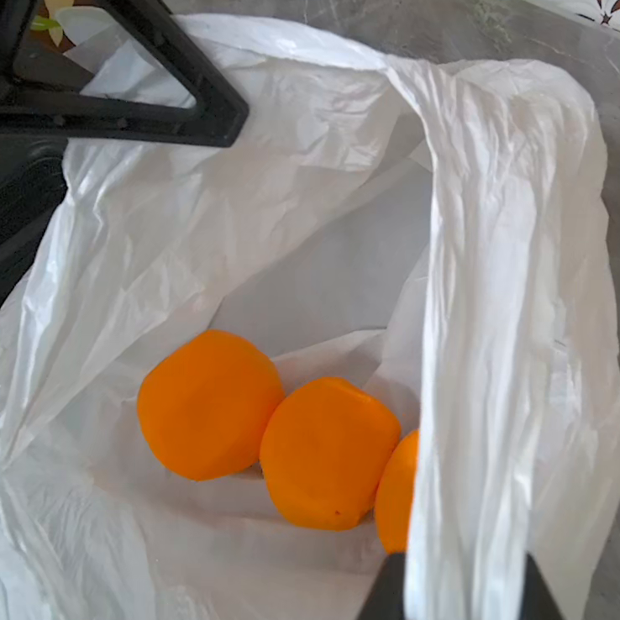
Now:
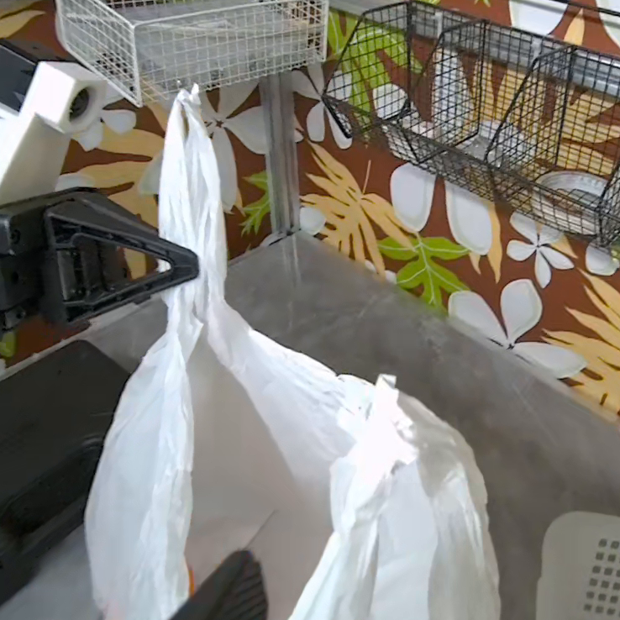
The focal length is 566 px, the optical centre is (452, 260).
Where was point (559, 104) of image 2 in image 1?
out of view
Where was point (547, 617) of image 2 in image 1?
out of view
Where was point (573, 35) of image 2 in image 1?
out of view
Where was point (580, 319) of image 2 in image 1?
out of view
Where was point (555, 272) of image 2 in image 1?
out of view
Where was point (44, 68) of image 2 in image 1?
out of view
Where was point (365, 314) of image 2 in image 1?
out of view
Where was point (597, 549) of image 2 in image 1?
out of view
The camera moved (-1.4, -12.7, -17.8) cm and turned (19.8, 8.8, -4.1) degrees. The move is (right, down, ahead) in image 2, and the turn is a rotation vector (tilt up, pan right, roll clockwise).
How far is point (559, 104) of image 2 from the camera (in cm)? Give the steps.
Same point in image 1: out of view, so can't triangulate
Estimated depth: about 62.8 cm
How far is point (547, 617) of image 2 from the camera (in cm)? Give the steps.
Same point in image 1: out of view, so can't triangulate
Estimated depth: about 42.4 cm
